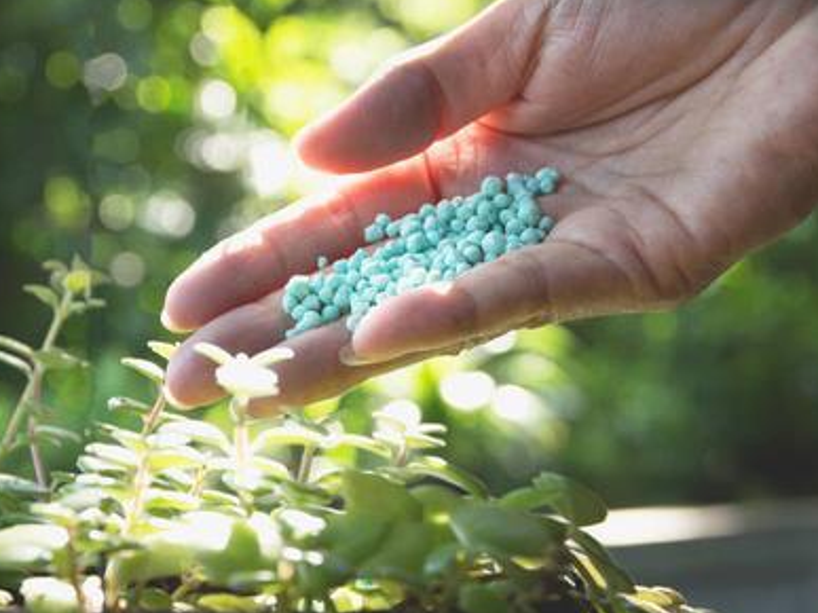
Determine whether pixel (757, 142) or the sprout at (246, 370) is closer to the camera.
sprout at (246, 370)
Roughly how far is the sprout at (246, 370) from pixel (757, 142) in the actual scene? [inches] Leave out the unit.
13.4
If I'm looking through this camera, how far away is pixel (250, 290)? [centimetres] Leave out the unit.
91.1
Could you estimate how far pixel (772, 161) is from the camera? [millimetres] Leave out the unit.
866
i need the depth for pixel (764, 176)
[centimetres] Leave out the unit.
86.6
